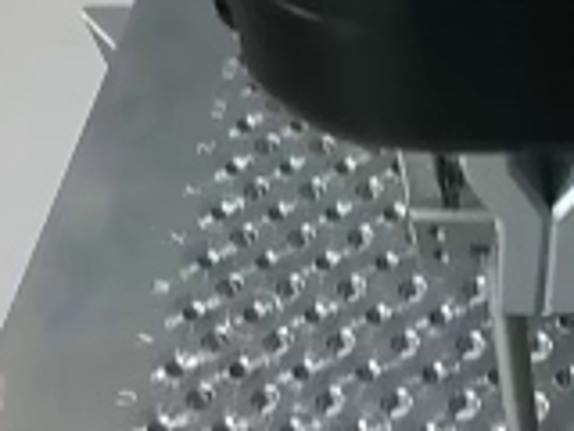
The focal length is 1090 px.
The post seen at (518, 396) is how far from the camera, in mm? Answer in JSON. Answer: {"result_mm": 254}
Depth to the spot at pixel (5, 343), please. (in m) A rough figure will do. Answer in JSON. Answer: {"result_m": 0.37}
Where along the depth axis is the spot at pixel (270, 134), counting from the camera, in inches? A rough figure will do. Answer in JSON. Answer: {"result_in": 16}
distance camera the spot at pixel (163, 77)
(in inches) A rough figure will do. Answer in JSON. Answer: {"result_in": 17}
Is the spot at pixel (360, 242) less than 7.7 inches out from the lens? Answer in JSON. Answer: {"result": false}
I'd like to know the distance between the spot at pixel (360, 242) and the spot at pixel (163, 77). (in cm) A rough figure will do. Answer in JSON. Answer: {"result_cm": 12}
